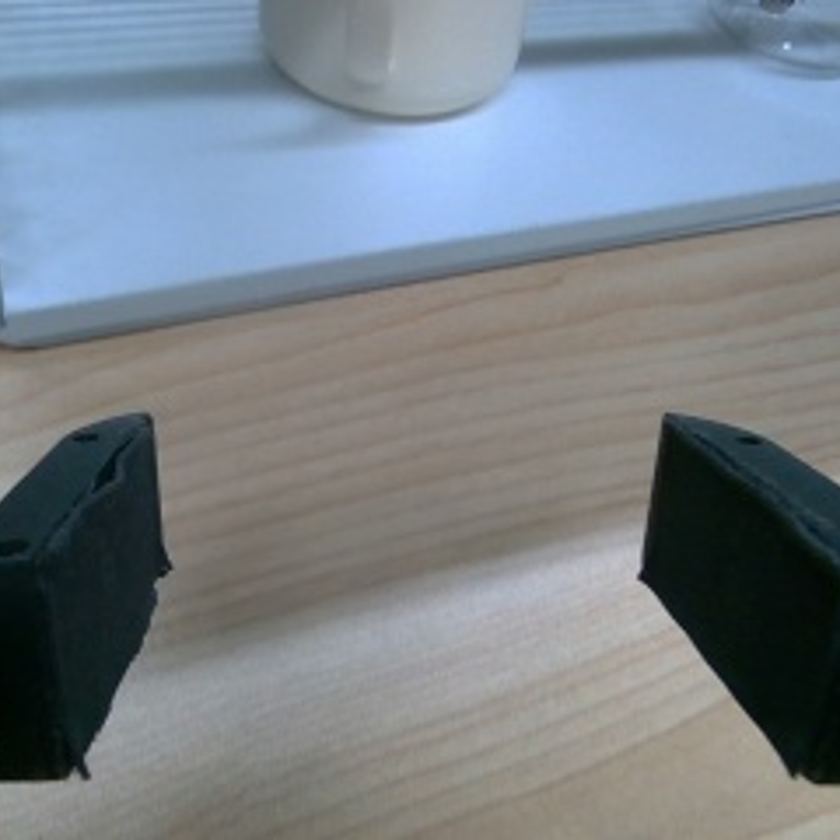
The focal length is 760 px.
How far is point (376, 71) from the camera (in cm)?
22.1
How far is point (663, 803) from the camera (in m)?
0.138
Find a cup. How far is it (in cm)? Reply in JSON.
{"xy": [393, 57], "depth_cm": 21.7}
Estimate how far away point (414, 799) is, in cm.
13.3
